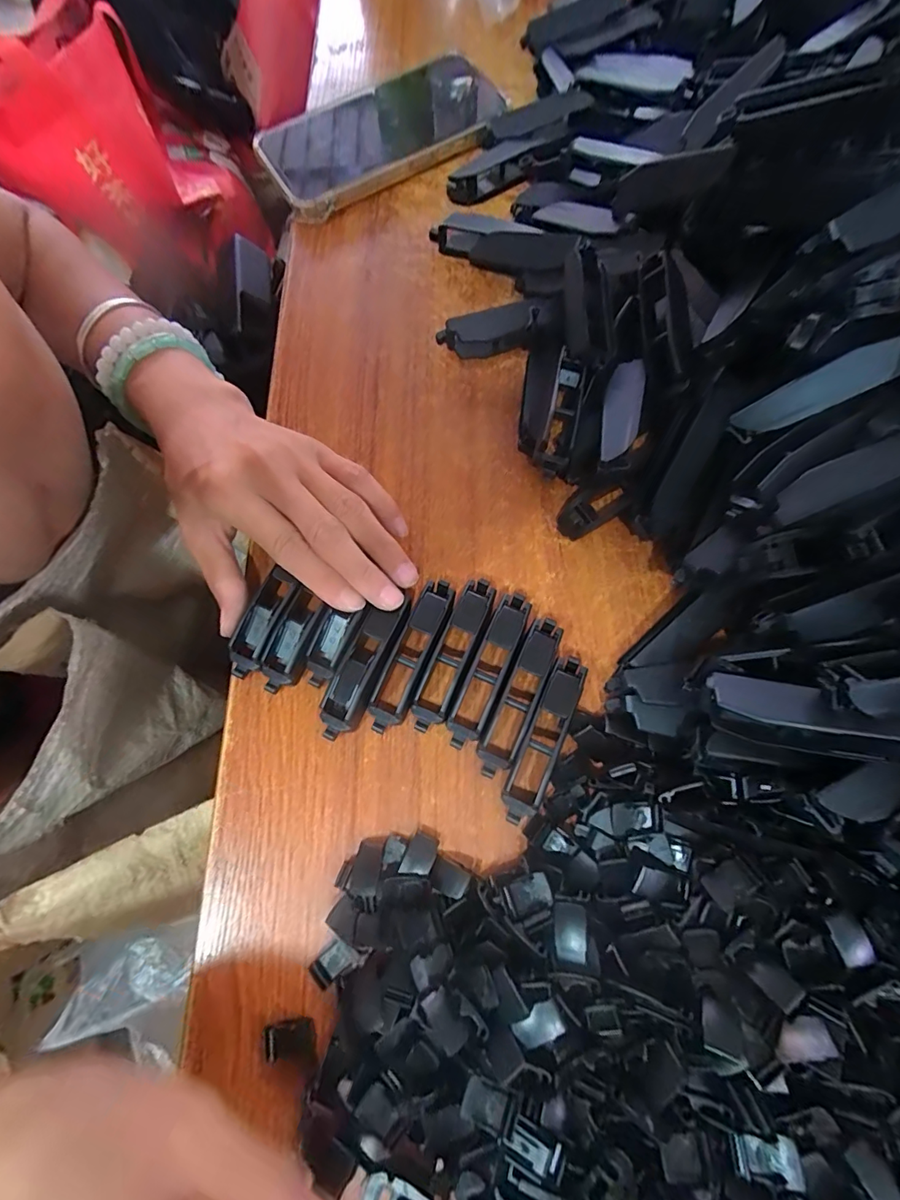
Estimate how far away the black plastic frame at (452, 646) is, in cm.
23.0
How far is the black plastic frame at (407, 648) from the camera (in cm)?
23.1
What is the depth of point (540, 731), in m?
0.21
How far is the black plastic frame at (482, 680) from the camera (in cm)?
22.8
